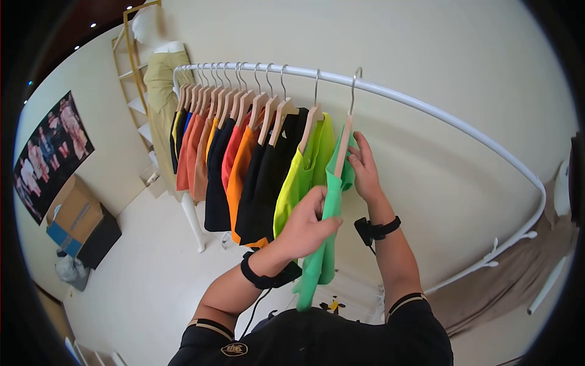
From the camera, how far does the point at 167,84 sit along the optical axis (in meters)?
0.786

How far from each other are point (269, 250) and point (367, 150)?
0.920ft

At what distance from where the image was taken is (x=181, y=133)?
53.7cm

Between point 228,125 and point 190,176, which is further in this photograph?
point 190,176

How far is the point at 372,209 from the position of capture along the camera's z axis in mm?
388

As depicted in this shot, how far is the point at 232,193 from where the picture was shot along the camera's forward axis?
0.422 metres

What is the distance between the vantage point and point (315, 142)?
0.498 meters

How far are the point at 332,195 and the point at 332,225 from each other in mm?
47

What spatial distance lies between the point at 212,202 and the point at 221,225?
90 mm

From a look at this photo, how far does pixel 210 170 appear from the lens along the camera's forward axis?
1.376 ft

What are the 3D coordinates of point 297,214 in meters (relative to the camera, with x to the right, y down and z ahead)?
(-0.002, 0.049, 0.265)

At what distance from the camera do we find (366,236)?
1.395ft

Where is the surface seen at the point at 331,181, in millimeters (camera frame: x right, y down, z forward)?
(48, 3, 279)

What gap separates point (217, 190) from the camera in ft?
1.489

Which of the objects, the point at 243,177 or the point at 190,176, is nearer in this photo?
the point at 243,177

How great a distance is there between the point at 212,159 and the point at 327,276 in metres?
0.389

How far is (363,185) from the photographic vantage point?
37.6cm

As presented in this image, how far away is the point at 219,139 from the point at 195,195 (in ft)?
0.712

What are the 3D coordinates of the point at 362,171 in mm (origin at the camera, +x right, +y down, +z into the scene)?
(130, -16, 369)

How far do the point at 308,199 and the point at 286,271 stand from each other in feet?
0.467
